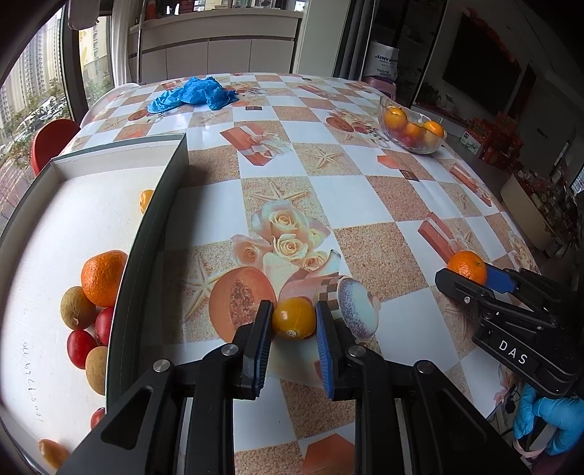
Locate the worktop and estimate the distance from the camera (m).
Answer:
(383, 190), 0.212 m

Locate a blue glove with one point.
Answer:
[551, 420]

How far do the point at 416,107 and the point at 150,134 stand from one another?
2.558 meters

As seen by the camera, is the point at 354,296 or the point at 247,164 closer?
the point at 354,296

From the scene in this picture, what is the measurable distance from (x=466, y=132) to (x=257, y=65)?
9.043ft

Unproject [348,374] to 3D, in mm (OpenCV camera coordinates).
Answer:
(19, 43, 68)

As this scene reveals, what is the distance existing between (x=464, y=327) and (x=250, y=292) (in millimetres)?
168

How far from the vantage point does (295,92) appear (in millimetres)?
376

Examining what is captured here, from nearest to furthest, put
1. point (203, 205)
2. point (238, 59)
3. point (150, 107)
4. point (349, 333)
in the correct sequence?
point (349, 333), point (203, 205), point (150, 107), point (238, 59)

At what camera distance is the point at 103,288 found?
8.4cm

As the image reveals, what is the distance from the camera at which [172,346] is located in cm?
10.5

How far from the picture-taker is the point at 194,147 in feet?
0.705

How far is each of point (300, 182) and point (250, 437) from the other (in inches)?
7.70

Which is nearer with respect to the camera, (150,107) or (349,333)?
(349,333)

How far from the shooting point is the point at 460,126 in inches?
80.00

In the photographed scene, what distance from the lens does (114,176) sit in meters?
0.171

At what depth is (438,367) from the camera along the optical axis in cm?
11.6

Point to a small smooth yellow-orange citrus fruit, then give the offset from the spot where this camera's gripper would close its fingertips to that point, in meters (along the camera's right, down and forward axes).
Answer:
[294, 318], offset (0.000, -0.001, -0.025)

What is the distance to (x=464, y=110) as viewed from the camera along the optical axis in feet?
6.439

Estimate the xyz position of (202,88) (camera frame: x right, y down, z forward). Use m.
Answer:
(-0.152, -0.265, 0.279)
